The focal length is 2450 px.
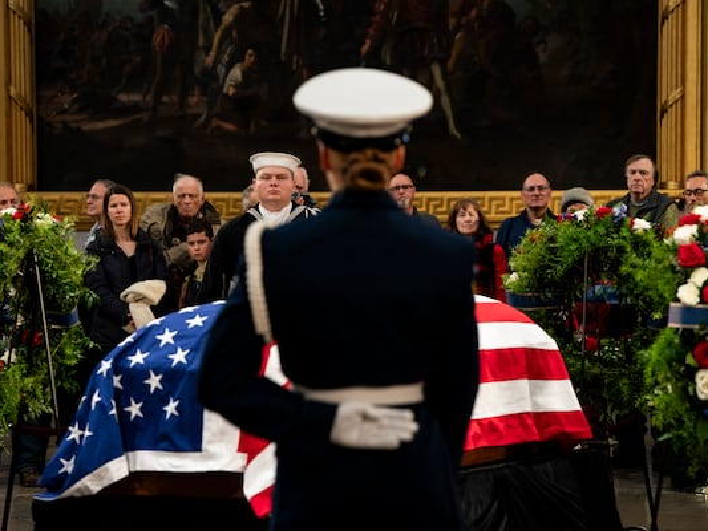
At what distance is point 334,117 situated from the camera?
511 centimetres

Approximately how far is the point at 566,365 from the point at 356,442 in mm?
7643

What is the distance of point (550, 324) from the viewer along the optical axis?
13.1 metres

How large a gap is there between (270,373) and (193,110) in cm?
1268

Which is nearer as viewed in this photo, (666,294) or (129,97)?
(666,294)

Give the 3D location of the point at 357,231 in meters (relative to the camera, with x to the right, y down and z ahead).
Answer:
(0.01, -0.07, 5.17)

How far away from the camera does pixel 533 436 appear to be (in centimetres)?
1158

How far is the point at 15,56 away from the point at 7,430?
1129 centimetres

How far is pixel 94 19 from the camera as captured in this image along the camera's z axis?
76.1 feet

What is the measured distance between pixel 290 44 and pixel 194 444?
39.8ft

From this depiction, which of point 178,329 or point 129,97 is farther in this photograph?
point 129,97

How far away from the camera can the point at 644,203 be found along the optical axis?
1677 centimetres

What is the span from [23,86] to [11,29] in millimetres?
540

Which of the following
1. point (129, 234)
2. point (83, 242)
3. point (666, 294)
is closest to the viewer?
point (666, 294)

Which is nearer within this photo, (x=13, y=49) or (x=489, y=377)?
(x=489, y=377)

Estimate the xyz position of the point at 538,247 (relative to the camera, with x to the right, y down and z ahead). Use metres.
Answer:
(0.96, -0.09, 12.75)

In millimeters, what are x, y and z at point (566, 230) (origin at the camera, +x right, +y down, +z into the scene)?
(1083, -179, 12475)

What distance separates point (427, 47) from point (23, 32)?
3.76 meters

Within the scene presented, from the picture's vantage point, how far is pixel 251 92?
75.9ft

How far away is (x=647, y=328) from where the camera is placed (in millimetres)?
12617

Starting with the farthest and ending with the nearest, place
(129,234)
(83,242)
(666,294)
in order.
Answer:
(83,242), (129,234), (666,294)

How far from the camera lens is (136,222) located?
1575 cm

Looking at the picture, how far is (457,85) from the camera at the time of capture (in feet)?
75.3
